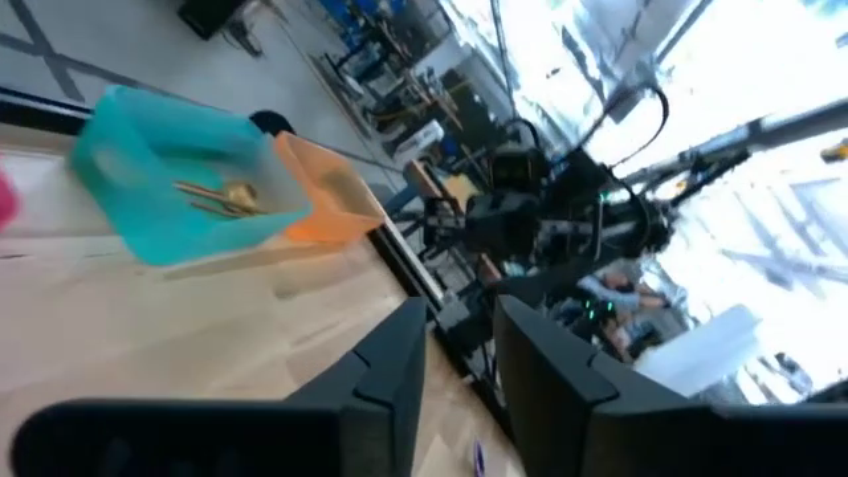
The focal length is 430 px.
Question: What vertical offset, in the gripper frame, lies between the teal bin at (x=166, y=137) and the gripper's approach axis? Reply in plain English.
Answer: Looking through the wrist camera, the vertical separation between the gripper's forward line and the teal bin at (x=166, y=137) is 0.5 in up.

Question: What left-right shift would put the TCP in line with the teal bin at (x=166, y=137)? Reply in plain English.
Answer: The sideways correction needed to align the end effector with the teal bin at (x=166, y=137) is 9.9 in to the left.

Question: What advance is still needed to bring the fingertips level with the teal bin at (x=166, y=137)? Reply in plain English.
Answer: Depth-wise, along the approach, the teal bin at (x=166, y=137) lies in front of the fingers by 12.0 in.

